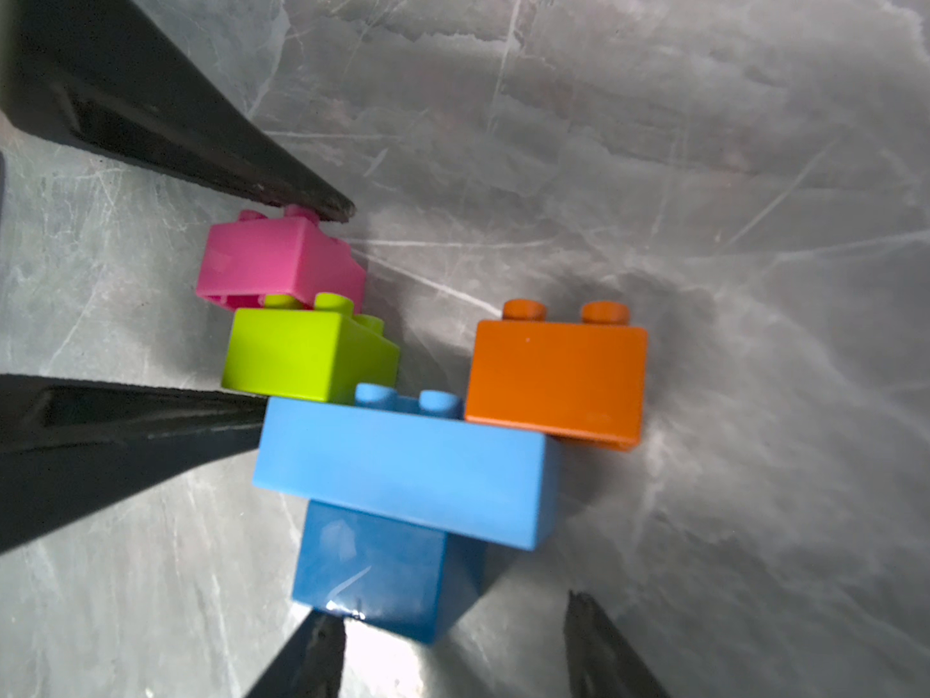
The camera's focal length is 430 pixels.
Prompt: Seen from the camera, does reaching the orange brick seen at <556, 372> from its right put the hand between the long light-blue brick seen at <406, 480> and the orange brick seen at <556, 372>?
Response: No.

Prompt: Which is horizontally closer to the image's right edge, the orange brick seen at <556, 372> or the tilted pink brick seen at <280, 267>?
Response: The orange brick.

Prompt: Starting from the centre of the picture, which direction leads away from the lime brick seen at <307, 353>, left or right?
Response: Right.

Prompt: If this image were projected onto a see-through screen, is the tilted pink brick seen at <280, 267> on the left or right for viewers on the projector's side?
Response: Left.

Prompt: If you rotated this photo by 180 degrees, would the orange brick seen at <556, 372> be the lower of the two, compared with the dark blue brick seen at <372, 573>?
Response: Yes.

